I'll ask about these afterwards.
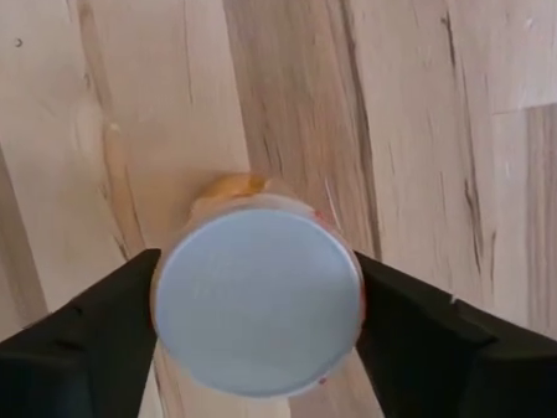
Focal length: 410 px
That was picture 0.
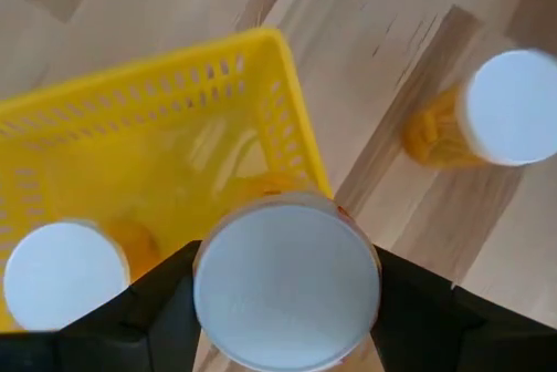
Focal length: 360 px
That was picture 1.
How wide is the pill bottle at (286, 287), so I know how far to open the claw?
4.6 cm

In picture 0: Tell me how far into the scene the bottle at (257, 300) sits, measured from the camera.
8.6 cm

